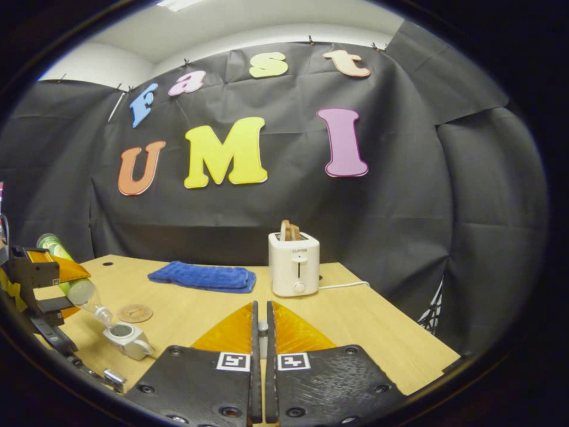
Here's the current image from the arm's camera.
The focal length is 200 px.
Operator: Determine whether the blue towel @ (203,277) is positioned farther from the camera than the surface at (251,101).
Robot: no
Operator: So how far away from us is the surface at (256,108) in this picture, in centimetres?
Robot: Estimated at 68.4cm.
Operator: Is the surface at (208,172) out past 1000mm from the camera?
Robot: no
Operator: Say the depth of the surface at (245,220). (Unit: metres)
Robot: I'd estimate 0.681m.
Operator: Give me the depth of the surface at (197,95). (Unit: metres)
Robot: I'd estimate 0.714m.
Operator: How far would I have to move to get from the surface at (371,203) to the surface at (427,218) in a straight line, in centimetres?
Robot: It's about 23.1cm.
